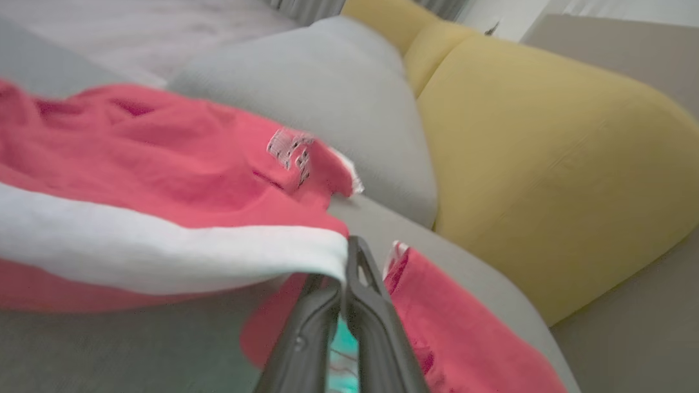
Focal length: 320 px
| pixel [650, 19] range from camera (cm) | 121 |
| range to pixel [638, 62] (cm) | 83 |
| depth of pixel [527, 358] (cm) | 25 |
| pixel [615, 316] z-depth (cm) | 57 |
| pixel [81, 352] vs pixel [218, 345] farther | pixel [218, 345] |
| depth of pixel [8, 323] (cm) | 13 |
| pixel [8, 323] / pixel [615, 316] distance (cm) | 80 |
